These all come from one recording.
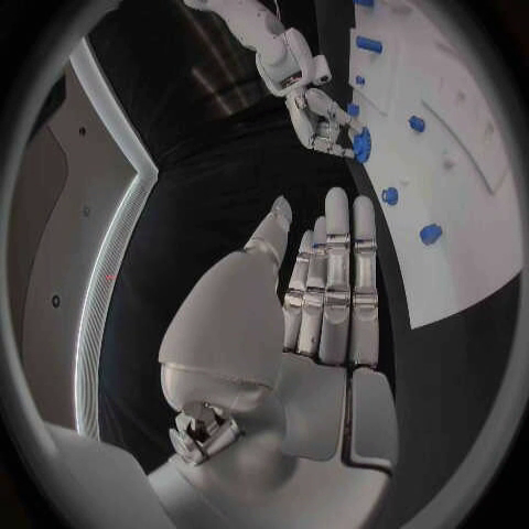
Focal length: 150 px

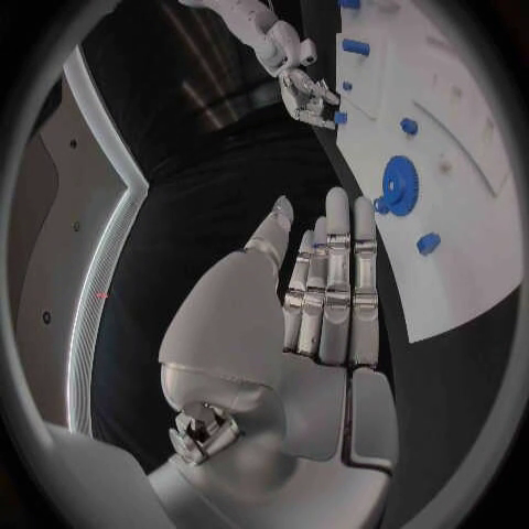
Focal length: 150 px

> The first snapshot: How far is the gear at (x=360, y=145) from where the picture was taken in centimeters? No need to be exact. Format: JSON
{"estimate_cm": 19}
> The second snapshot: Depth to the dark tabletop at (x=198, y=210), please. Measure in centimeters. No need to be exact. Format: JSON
{"estimate_cm": 96}
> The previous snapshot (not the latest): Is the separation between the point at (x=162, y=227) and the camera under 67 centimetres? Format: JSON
{"estimate": false}
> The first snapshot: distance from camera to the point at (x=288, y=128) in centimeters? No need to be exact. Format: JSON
{"estimate_cm": 113}
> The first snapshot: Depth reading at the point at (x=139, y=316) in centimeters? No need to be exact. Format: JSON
{"estimate_cm": 69}
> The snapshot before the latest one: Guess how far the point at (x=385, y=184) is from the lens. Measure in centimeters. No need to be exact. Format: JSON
{"estimate_cm": 16}
